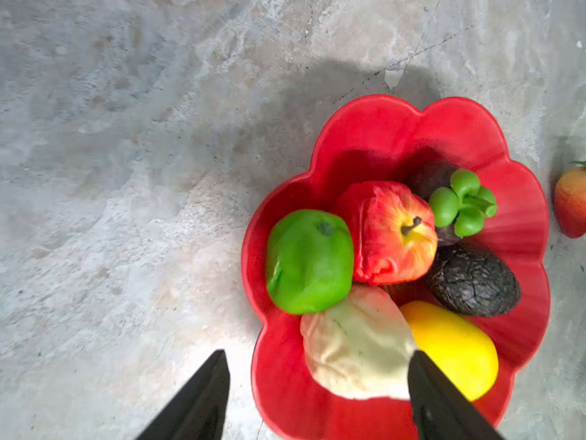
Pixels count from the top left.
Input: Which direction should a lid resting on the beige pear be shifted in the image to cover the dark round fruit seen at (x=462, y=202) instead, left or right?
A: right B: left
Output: A: right
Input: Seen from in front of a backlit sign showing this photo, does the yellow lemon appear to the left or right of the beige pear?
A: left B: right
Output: B: right
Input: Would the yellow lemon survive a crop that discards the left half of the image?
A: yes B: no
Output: A: yes
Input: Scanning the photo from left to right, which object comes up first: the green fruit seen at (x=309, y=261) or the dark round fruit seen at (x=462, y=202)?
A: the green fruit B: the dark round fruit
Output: A: the green fruit
